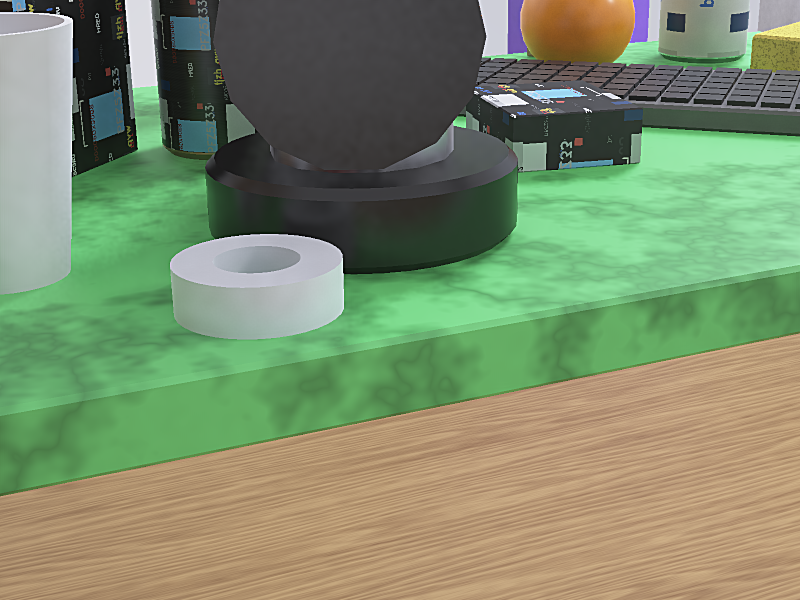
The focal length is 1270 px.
In camera coordinates, the box at (x=558, y=124) has a depth of 649 mm.
In camera coordinates, the spot at pixel (x=213, y=567) has a depth of 1893 mm.
In camera coordinates, the spot at pixel (x=393, y=253) has a depth of 499 mm.
In camera coordinates, the spot at pixel (x=607, y=586) has a depth of 1829 mm.
